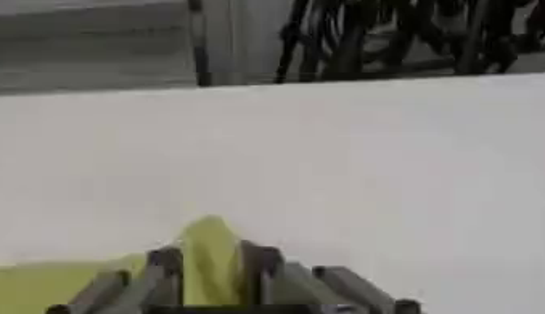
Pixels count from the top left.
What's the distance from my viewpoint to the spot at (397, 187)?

26.5 cm.

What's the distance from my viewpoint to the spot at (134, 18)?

113.1 cm.

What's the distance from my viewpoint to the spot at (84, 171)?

28.0 cm.

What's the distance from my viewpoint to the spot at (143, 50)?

117.5 cm.

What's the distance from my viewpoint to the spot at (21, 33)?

114.4 cm.

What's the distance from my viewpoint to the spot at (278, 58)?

133.6 cm.

